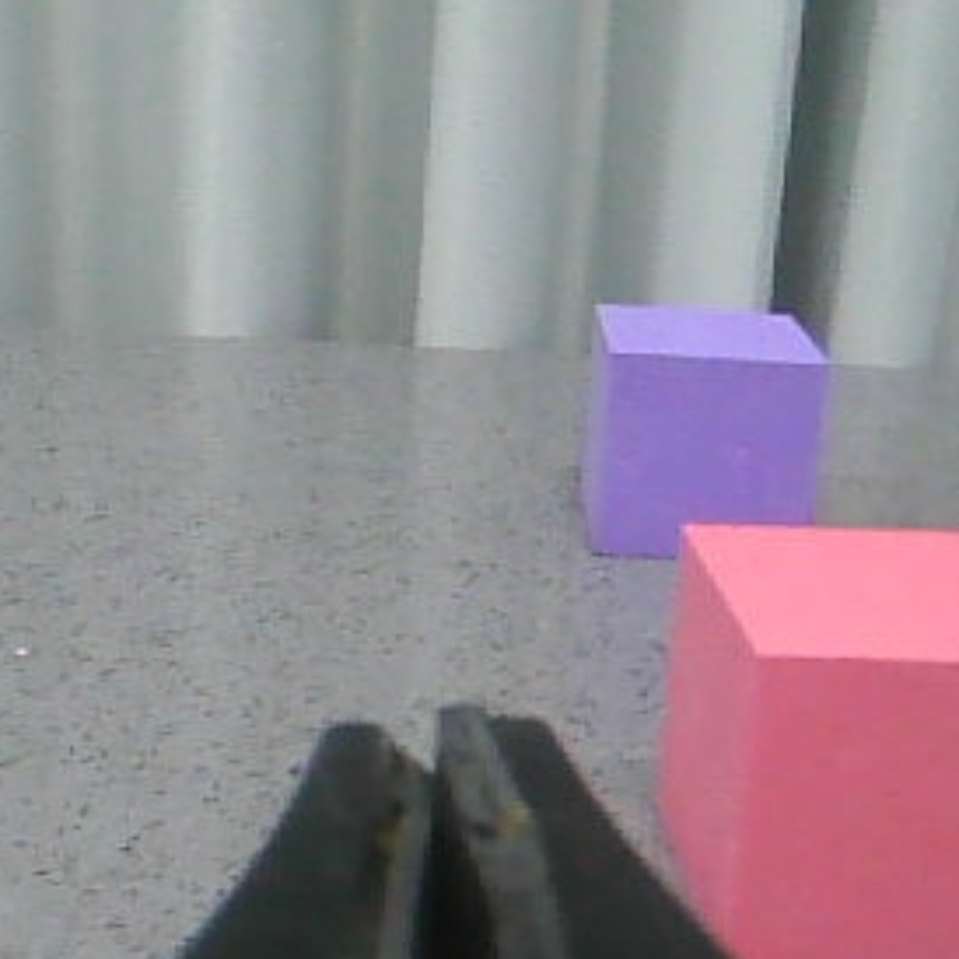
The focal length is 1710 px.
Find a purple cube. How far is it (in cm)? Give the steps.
Pixel: (708, 418)
Endpoints: (591, 427), (821, 441)
Span in pixels = sqrt((821 - 591)**2 + (441 - 427)**2) = 230 px
True span ~ 6.4 cm
Distance = focal length * true span / span in pixels = 1710 * 6.4 / 230 = 47.6 cm
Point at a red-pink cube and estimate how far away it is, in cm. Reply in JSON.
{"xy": [887, 715], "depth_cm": 28.5}
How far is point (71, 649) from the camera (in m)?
0.41
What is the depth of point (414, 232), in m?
0.73
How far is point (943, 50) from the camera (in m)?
0.69
